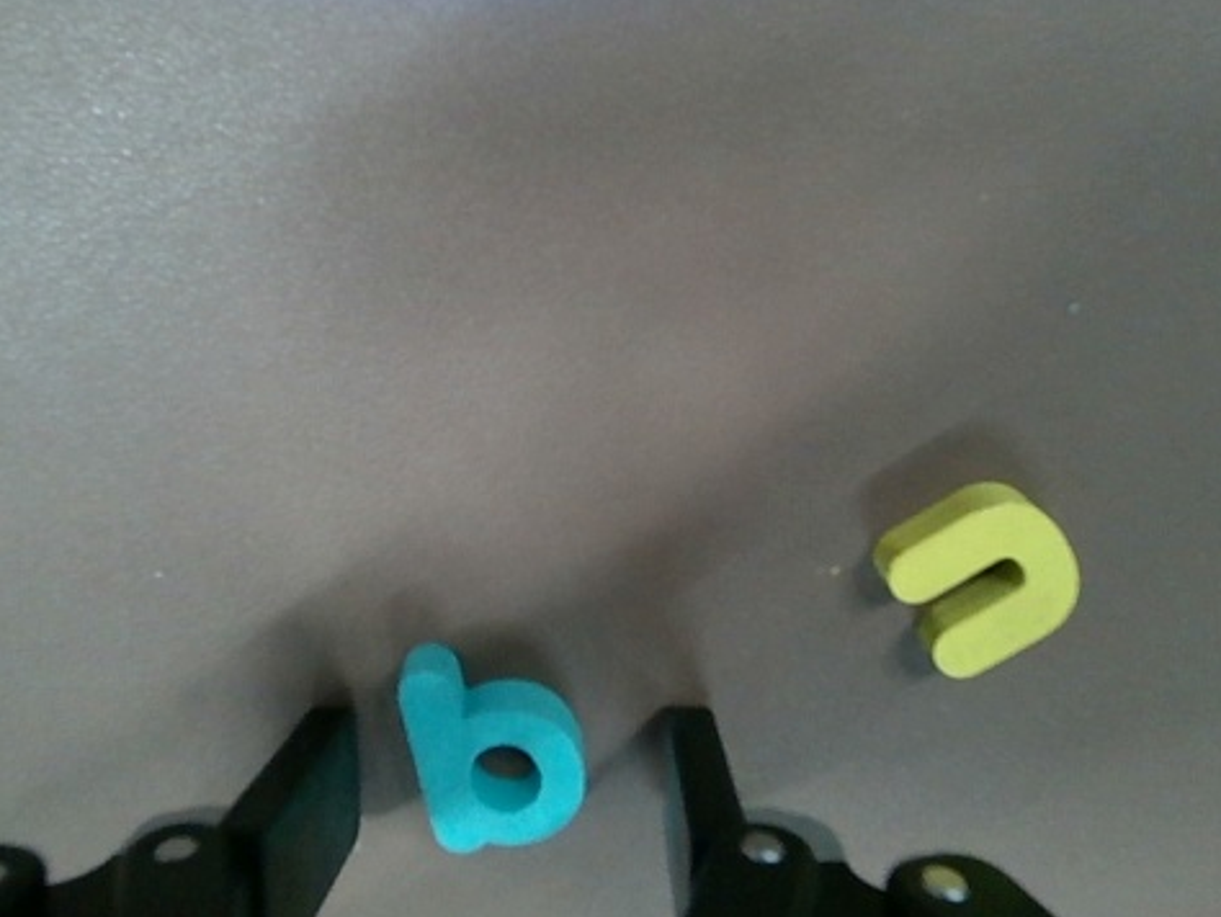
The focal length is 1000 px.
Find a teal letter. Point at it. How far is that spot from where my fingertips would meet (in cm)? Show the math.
Where the fingertips would meet: pixel (512, 758), depth ≈ 16.4 cm
Teal letter: pixel (516, 719), depth ≈ 14.4 cm
Forward = object depth − fingertip depth = 14.4 − 16.4 = -2.0 cm
Right of the fingertips ≈ 0.2 cm
Down from the fingertips ≈ -1.3 cm
Distance = √(forward² + right² + down²) = √((-2.0)² + 0.2² + (-1.3)²) = 2.4 cm
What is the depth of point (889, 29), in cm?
12.7
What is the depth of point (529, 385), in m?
0.14
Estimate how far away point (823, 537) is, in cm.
14.5
